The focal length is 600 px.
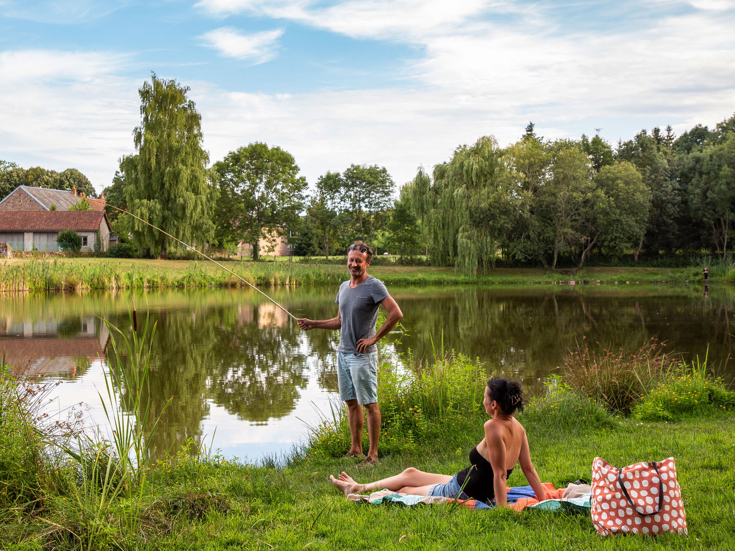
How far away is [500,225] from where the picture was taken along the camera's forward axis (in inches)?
1452

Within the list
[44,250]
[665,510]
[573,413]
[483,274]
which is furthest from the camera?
[44,250]

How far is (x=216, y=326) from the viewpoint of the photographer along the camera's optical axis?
56.9ft

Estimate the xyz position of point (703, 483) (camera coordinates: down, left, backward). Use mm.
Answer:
(1427, -2309, -4128)

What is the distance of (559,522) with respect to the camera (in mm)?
3478

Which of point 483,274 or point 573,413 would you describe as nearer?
point 573,413

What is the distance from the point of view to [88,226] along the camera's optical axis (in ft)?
159

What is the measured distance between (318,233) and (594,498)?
192ft

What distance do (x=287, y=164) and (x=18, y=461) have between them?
51.0 metres

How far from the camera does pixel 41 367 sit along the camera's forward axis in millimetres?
10691

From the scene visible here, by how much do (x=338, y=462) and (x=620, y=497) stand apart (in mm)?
2868

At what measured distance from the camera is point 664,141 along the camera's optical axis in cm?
6901

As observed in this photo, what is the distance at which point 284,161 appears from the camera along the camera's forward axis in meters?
53.1

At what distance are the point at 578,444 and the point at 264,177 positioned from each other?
48.8m

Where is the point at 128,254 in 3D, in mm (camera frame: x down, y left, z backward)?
(-1459, 16798, -41723)

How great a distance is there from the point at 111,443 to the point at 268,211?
47220 millimetres

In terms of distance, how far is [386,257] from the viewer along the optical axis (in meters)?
53.4

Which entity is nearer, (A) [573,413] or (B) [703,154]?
(A) [573,413]

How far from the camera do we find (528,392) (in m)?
8.98

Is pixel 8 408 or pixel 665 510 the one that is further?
pixel 8 408

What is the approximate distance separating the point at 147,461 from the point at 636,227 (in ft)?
128

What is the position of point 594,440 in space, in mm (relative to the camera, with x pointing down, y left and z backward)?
(1573, -2165, -5712)

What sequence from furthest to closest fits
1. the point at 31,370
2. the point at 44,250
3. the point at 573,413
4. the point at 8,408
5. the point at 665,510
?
the point at 44,250
the point at 31,370
the point at 573,413
the point at 8,408
the point at 665,510
